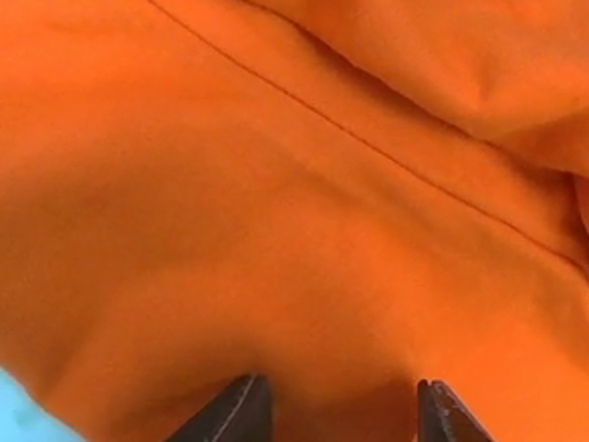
**How far do you reckon pixel (343, 103) is from pixel (113, 360)? Use cm. No need to be exact. Format: JSON**
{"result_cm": 6}

**How far do you reckon pixel (402, 317) is from pixel (303, 307)? Use cm. No need to be exact. Format: JSON**
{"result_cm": 2}

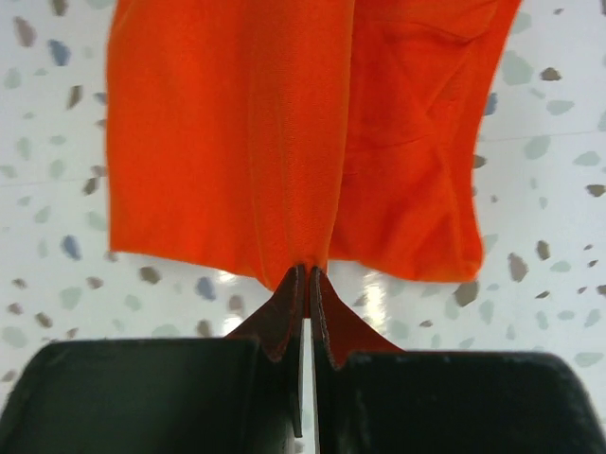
**How far do you reckon pixel (145, 89) is from pixel (147, 26)? Use cm. No need to be exact. Format: JSON**
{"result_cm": 4}

**How far do you reckon pixel (522, 173) is from pixel (72, 51)? Use cm. No need to be exact. Format: JSON**
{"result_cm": 32}

